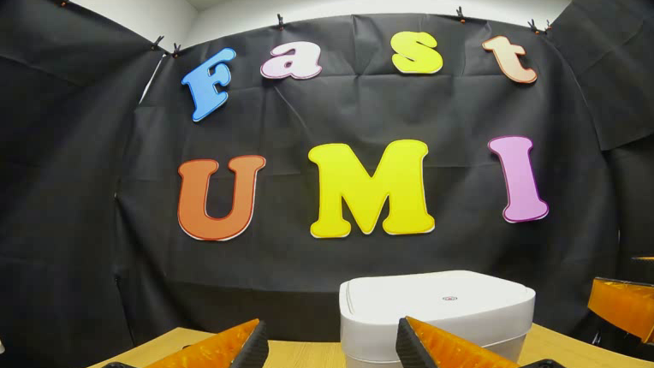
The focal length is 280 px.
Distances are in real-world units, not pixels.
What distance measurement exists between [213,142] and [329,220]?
466 mm

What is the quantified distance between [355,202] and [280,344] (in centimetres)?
48.0

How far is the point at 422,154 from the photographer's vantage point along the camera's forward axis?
735mm

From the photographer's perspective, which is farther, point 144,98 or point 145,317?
point 144,98

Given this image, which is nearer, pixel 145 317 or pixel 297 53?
pixel 145 317

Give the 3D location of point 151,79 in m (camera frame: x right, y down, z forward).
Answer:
(-0.720, -0.508, 0.877)

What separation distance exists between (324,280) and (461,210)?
428 millimetres

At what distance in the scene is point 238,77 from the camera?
2.859 ft

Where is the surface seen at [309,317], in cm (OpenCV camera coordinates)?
(-4.9, 39.6, 63.6)

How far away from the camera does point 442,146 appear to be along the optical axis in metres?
0.74

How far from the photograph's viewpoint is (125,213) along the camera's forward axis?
0.71 meters

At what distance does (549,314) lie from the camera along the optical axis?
1.738 ft

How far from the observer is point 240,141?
812 millimetres

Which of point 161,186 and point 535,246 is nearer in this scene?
point 535,246

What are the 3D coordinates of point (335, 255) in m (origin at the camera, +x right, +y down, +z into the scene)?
(0.020, 0.209, 0.683)

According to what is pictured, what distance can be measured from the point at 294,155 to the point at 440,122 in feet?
1.49

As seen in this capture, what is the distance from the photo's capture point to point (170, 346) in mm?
492

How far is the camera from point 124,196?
28.38 inches

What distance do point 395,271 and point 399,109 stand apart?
540 mm

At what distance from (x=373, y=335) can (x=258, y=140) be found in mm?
731

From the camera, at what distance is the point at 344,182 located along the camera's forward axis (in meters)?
0.74
